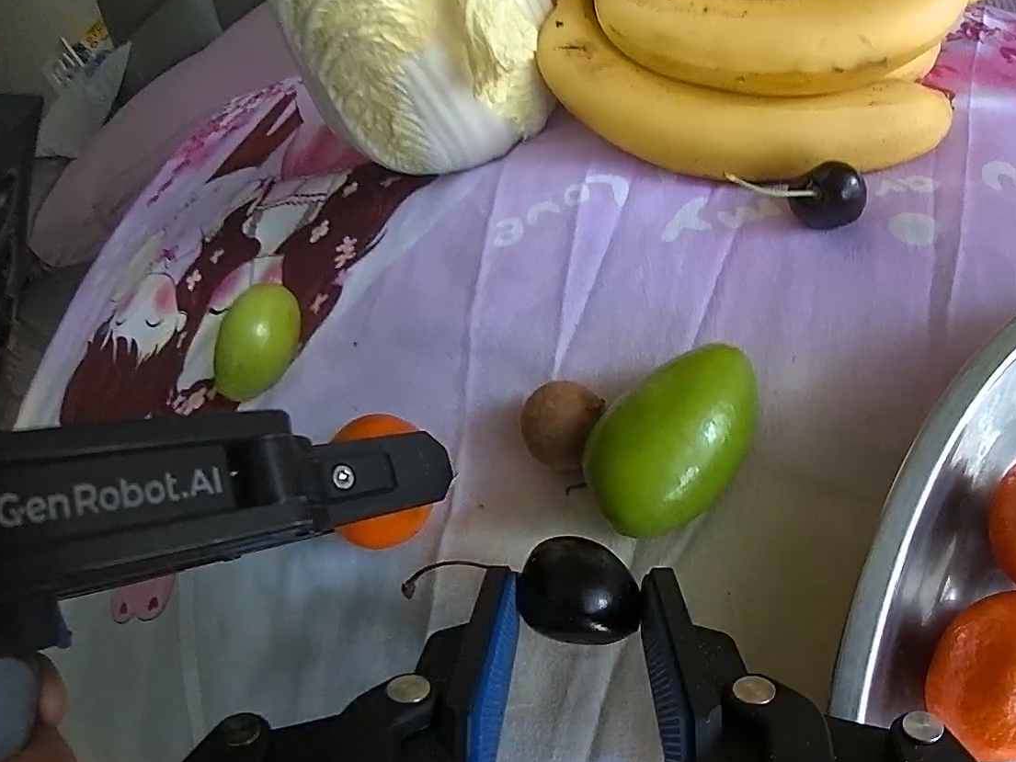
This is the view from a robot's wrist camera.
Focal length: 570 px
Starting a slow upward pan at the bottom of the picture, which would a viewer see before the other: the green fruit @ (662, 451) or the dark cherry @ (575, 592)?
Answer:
the dark cherry
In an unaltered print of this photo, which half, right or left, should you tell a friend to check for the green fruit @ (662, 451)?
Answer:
right
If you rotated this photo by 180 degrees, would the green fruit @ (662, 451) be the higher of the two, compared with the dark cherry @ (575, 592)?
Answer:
no
